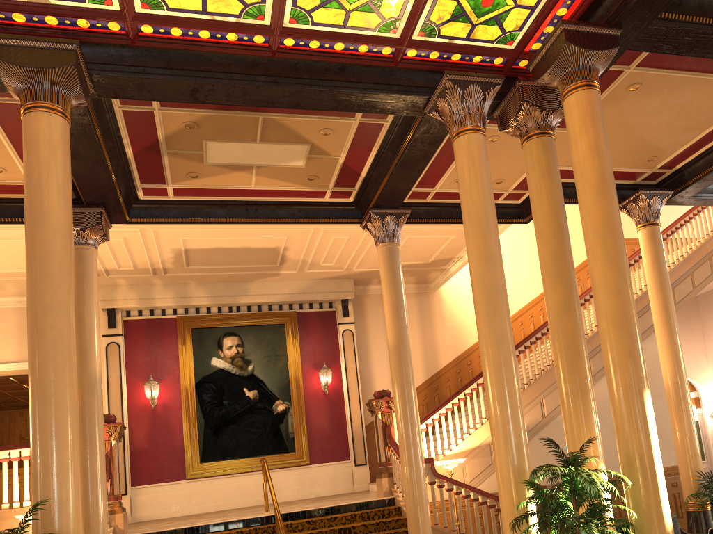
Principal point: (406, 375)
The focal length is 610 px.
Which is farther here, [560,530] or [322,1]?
[322,1]

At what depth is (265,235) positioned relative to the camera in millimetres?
10714

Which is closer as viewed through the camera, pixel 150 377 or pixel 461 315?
pixel 150 377

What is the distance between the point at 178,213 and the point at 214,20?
3832 millimetres

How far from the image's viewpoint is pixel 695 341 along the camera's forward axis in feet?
56.2

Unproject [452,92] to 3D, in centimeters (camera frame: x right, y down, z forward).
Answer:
(45, -288, 616)

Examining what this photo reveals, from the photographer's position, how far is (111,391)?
40.0ft

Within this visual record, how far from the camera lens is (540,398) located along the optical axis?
11.1 metres

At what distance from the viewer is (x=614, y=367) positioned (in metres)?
5.39

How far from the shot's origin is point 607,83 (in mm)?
7194

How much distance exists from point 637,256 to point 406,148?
21.9 feet

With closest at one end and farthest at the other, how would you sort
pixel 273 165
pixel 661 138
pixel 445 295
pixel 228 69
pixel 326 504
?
pixel 228 69 < pixel 273 165 < pixel 661 138 < pixel 326 504 < pixel 445 295

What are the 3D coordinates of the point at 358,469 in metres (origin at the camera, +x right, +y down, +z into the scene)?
(-0.99, 2.11, 13.40)

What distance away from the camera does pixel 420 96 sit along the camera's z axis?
646 centimetres

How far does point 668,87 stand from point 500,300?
12.7 feet

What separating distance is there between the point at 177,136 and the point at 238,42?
1.86m

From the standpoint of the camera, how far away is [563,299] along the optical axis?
20.5ft

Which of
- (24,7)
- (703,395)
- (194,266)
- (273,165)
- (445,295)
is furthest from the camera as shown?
(703,395)

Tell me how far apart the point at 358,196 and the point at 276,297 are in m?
4.57

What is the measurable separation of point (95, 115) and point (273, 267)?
6.23m

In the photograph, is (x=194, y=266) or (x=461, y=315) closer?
(x=194, y=266)

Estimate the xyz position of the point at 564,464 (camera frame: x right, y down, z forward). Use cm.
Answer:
(137, 77, 515)

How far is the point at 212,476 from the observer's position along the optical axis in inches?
496
